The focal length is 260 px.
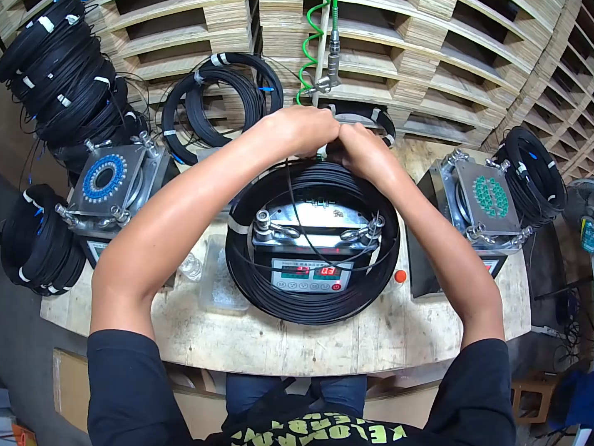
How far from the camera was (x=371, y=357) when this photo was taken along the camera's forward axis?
0.558m

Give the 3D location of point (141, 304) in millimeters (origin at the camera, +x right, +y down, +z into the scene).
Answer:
(-150, 82, 208)

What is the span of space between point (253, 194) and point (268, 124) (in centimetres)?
14.6

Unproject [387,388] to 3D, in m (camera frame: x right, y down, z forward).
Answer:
(0.428, 0.743, 0.924)

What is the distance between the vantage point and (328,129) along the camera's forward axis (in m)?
0.323

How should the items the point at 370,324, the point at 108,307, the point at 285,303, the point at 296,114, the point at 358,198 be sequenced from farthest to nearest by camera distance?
the point at 370,324 → the point at 285,303 → the point at 358,198 → the point at 296,114 → the point at 108,307

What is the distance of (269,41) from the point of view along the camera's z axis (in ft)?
2.025

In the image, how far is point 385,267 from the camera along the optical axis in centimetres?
43.5

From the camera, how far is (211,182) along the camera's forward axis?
23.8 cm

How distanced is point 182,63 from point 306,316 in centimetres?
86.3

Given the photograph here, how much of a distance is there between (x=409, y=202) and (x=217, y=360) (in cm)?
54.0

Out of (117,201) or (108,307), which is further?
(117,201)

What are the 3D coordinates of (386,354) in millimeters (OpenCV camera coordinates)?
(235, 332, 563)

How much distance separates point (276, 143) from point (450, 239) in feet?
0.841

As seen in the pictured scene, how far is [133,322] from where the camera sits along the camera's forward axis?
18.3 centimetres

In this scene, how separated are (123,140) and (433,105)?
1137 millimetres

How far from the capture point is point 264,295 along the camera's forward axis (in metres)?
0.464

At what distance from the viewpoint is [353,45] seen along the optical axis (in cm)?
73.7

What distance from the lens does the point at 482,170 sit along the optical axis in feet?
1.573

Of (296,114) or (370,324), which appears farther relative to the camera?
(370,324)

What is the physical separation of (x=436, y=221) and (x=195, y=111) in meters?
0.772

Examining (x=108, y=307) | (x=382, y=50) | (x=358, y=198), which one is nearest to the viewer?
(x=108, y=307)

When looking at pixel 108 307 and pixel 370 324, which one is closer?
pixel 108 307
